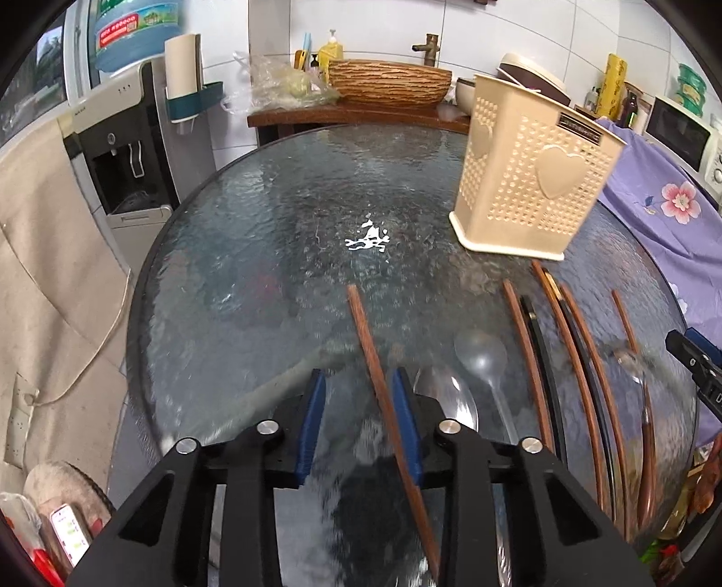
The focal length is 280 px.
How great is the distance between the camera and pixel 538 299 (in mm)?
210

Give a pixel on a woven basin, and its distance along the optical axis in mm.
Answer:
(388, 83), 555 mm

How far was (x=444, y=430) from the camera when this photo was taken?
7.5 centimetres

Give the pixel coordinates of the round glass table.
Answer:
(270, 234)

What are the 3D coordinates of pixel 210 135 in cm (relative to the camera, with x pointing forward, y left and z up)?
(67.7, 48.4, 54.4)

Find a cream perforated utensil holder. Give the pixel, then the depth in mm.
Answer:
[532, 180], 179 mm

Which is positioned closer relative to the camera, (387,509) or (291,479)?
(291,479)

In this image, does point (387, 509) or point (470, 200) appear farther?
point (470, 200)

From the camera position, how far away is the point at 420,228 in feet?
0.85

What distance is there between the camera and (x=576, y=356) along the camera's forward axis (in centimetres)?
16.6

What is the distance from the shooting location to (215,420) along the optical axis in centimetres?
13.7

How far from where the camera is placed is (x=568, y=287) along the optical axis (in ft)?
0.73

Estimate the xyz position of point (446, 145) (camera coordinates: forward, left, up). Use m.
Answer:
(0.450, -0.165, 0.303)

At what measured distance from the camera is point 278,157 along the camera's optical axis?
0.37 m

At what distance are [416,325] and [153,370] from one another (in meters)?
0.19

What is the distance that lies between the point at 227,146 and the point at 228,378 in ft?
2.84

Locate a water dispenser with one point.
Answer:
(131,149)

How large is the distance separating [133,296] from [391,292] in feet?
0.75

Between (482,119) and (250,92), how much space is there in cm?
72.7

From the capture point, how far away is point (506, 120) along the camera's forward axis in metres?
0.14

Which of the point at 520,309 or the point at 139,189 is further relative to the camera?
the point at 139,189

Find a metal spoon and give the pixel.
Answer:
(444, 397)
